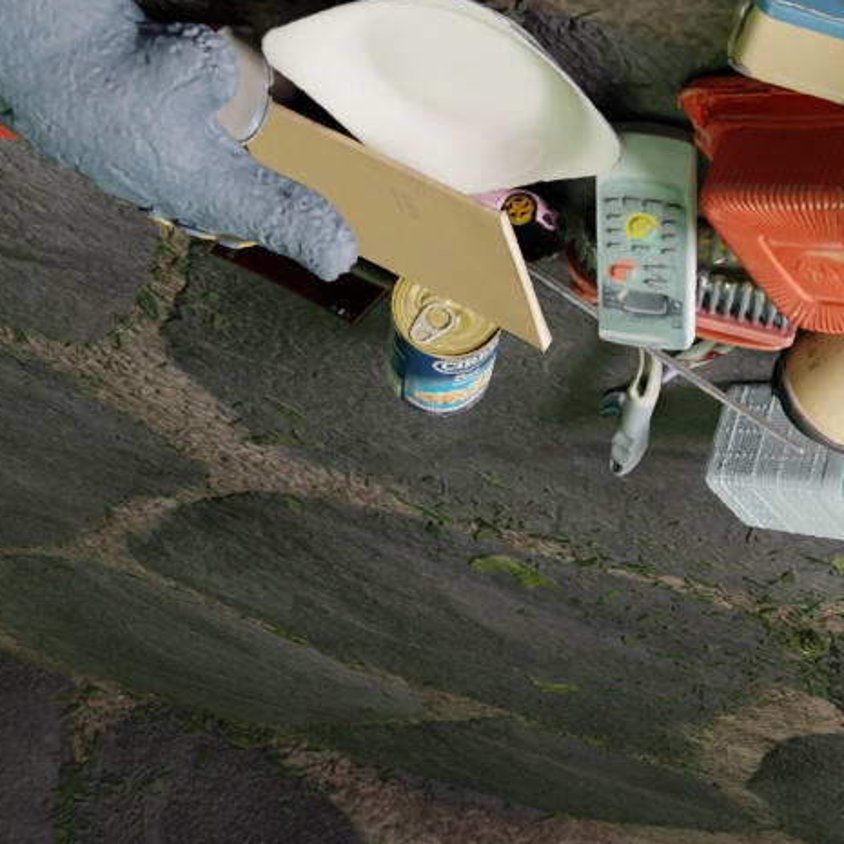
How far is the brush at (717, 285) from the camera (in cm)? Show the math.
Opposite edges: (562, 247), (796, 331)
Physical size parallel to the image plane ≈ 14.8 cm
Size in the image = √((796 - 562)² + (331 - 247)²) = 249 px
Focal length ≈ 1670 px
Depth = focal length × physical size / size in the image = 1670 × 14.8 / 249 = 99.3 cm
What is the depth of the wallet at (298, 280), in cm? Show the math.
Opposite edges: (212, 242), (361, 317)
Physical size parallel to the image plane ≈ 11.5 cm
Size in the image = √((361 - 212)² + (317 - 242)²) = 167 px
Depth = focal length × physical size / size in the image = 1670 × 11.5 / 167 = 115.0 cm
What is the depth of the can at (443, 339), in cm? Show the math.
Opposite edges: (424, 287), (424, 412)
Physical size parallel to the image plane ≈ 8.5 cm
Size in the image = 412 - 287 = 125 px
Depth = focal length × physical size / size in the image = 1670 × 8.5 / 125 = 113.6 cm
